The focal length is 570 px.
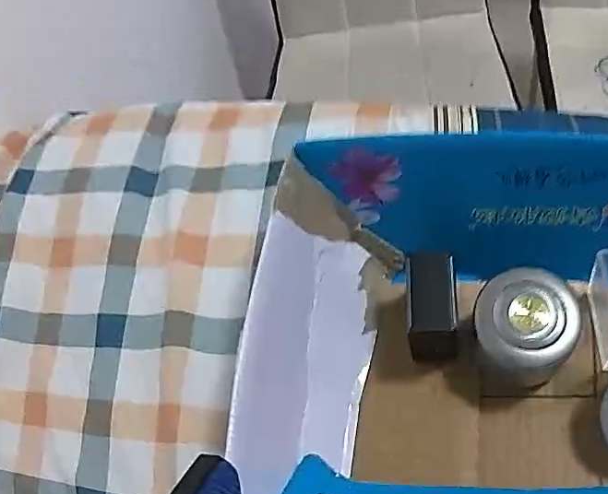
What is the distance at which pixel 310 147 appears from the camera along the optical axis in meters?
0.34

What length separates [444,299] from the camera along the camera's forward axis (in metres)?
0.33

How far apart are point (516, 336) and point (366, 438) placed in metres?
0.12

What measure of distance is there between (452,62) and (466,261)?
0.65m

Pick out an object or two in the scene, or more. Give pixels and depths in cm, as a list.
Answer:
- silver tin (525, 326): 31.1 cm
- blue carton (560, 214): 33.7 cm

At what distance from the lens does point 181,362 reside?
1.320 feet

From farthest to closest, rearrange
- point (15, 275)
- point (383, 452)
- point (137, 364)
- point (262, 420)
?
point (15, 275) > point (137, 364) > point (383, 452) > point (262, 420)

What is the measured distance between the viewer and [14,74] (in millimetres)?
591

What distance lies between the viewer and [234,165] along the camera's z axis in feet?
1.61

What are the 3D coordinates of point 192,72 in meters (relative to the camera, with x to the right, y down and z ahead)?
(-0.228, -0.335, 1.048)

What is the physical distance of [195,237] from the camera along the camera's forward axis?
45.6 cm

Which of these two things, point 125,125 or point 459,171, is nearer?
point 459,171

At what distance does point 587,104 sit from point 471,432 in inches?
26.36

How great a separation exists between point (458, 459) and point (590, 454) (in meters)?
0.09

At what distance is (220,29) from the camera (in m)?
1.14

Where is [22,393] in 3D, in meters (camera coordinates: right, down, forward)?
(-0.242, 0.112, 0.420)

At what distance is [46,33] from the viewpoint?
63.3 cm

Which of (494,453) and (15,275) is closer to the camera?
(494,453)
